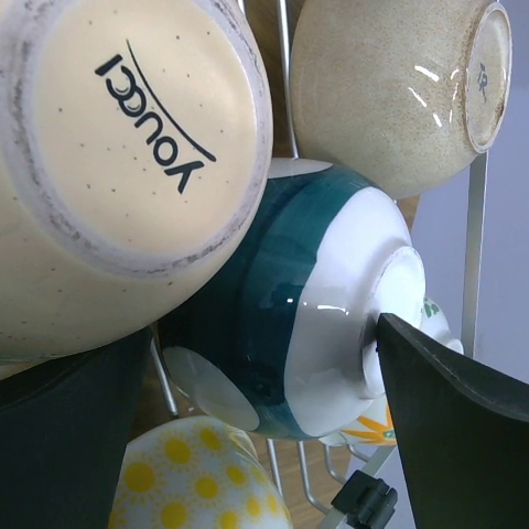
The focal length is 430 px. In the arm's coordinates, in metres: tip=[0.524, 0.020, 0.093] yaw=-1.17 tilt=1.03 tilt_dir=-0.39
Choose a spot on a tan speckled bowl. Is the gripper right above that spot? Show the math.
Tan speckled bowl: at (386, 88)
Where the gripper would land: (260, 323)
Error right in the image ~ 0.061 m
Error up in the image ~ 0.083 m
Image right, in the arm's axes = (cos(yaw), sin(yaw)) = (cos(-1.17), sin(-1.17)) = (0.390, -0.921)
Image up, in the arm's axes = (-sin(yaw), cos(yaw)) = (0.921, 0.390)
Move = error right * image right + error up * image up = 0.061 * (0.390, -0.921) + 0.083 * (0.921, 0.390) = (0.100, -0.024) m
New position = tip + move = (0.524, 0.020) + (0.100, -0.024) = (0.624, -0.004) m
Length of the move = sqrt(0.100**2 + (-0.024)**2) = 0.103 m
Lined up (within 0.02 m)? 0.103 >= 0.02, so no
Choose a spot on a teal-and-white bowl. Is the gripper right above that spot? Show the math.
Teal-and-white bowl: at (276, 298)
Where the gripper would land: (260, 323)
Error right in the image ~ -0.009 m (measured parallel to the ground, though from here the point appears right of the landing spot)
Error up in the image ~ 0.015 m
Image right, in the arm's axes = (cos(yaw), sin(yaw)) = (cos(-1.17), sin(-1.17)) = (0.390, -0.921)
Image up, in the arm's axes = (-sin(yaw), cos(yaw)) = (0.921, 0.390)
Move = error right * image right + error up * image up = -0.009 * (0.390, -0.921) + 0.015 * (0.921, 0.390) = (0.010, 0.014) m
New position = tip + move = (0.524, 0.020) + (0.010, 0.014) = (0.534, 0.034) m
Length of the move = sqrt(0.010**2 + 0.014**2) = 0.017 m
Lined up (within 0.02 m)? 0.017 < 0.02, so yes
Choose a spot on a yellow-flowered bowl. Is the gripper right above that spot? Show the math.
Yellow-flowered bowl: at (197, 479)
Where the gripper would land: (260, 323)
Error right in the image ~ -0.024 m
Error up in the image ~ -0.053 m
Image right, in the arm's axes = (cos(yaw), sin(yaw)) = (cos(-1.17), sin(-1.17)) = (0.390, -0.921)
Image up, in the arm's axes = (-sin(yaw), cos(yaw)) = (0.921, 0.390)
Move = error right * image right + error up * image up = -0.024 * (0.390, -0.921) + (-0.053) * (0.921, 0.390) = (-0.058, 0.001) m
New position = tip + move = (0.524, 0.020) + (-0.058, 0.001) = (0.466, 0.021) m
Length of the move = sqrt((-0.058)**2 + 0.001**2) = 0.058 m
Lined up (within 0.02 m)? 0.058 >= 0.02, so no
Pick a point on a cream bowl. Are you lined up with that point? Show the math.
Cream bowl: at (88, 155)
Where the gripper would land: (260, 323)
Error right in the image ~ -0.074 m
Error up in the image ~ 0.054 m
Image right, in the arm's axes = (cos(yaw), sin(yaw)) = (cos(-1.17), sin(-1.17)) = (0.390, -0.921)
Image up, in the arm's axes = (-sin(yaw), cos(yaw)) = (0.921, 0.390)
Move = error right * image right + error up * image up = -0.074 * (0.390, -0.921) + 0.054 * (0.921, 0.390) = (0.021, 0.089) m
New position = tip + move = (0.524, 0.020) + (0.021, 0.089) = (0.545, 0.109) m
Length of the move = sqrt(0.021**2 + 0.089**2) = 0.091 m
Lined up (within 0.02 m)? 0.091 >= 0.02, so no
